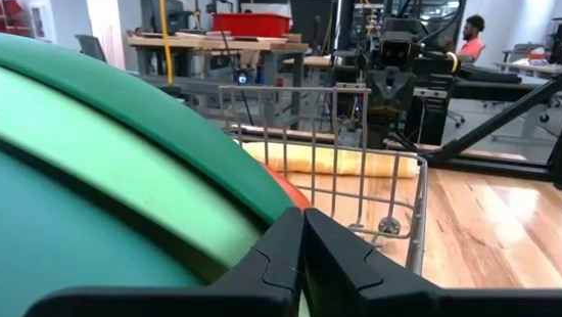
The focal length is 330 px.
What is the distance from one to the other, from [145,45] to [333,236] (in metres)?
3.044

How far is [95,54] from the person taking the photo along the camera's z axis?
3128 mm

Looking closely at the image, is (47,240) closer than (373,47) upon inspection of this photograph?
Yes

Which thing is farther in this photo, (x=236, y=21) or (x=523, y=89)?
(x=236, y=21)

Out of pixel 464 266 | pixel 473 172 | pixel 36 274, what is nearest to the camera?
pixel 36 274

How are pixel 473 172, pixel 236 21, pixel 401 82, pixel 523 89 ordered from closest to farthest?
pixel 401 82
pixel 473 172
pixel 523 89
pixel 236 21

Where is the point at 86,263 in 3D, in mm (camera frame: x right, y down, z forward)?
(-51, 27, 84)

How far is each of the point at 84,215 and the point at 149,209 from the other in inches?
0.68

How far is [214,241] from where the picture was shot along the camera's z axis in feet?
0.329

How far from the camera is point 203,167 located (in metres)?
0.112

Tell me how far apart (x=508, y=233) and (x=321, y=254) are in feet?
1.670

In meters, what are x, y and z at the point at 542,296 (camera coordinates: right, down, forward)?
(0.028, 0.015, 0.035)

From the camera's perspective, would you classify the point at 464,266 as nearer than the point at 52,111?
No

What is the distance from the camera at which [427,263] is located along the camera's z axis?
0.402 metres

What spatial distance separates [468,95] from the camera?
1204 millimetres

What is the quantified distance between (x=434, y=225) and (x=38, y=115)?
1.661 ft

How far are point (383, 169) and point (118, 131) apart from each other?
0.608m

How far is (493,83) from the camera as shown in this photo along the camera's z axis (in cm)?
116.1

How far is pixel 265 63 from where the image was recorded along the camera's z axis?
96.13 inches

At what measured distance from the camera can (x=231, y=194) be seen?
0.117 m

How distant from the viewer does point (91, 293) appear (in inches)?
1.33

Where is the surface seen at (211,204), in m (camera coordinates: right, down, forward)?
(-0.023, 0.015, 0.108)

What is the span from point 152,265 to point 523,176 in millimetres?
799
